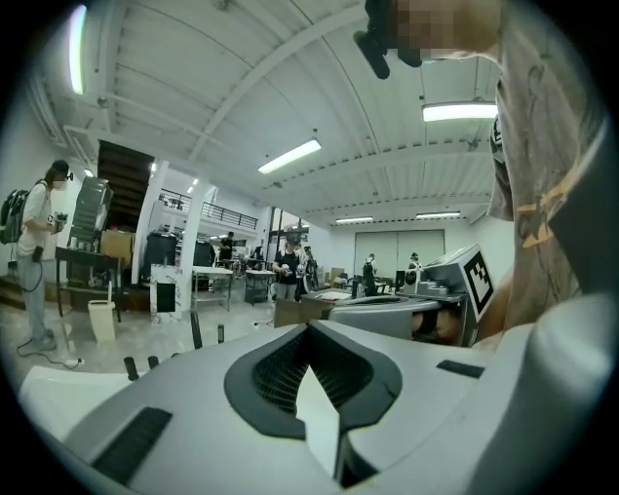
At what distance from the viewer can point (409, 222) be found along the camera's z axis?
4587 mm

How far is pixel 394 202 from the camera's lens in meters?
3.569

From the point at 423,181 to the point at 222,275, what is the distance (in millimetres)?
4503

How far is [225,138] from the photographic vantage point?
1.890 metres

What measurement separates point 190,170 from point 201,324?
281.0 cm

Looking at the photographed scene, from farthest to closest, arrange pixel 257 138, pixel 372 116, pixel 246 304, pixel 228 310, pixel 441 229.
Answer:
pixel 441 229
pixel 246 304
pixel 228 310
pixel 257 138
pixel 372 116

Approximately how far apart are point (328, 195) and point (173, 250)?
12.340ft

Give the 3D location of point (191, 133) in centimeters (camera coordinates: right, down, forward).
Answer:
(-192.4, -185.7, 165.5)

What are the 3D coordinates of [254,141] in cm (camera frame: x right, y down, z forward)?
(-88.3, -171.4, 200.5)

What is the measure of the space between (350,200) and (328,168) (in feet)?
5.243

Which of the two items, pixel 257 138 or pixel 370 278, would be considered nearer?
pixel 257 138

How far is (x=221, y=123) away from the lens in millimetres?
1564

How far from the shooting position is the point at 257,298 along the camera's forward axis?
3.458 metres

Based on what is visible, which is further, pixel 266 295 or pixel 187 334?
pixel 266 295

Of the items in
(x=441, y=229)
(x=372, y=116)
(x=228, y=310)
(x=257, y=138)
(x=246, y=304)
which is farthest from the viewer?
(x=441, y=229)

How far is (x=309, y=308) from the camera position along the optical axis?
1.375 metres

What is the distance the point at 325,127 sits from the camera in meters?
1.682

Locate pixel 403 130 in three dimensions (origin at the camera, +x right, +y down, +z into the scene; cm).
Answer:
(125.8, -158.9, 147.0)

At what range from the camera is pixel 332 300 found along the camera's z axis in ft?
4.332

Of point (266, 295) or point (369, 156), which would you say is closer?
point (369, 156)

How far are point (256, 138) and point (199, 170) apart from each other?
1411mm

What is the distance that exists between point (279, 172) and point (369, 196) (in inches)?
91.26

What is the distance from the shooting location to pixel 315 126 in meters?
1.674
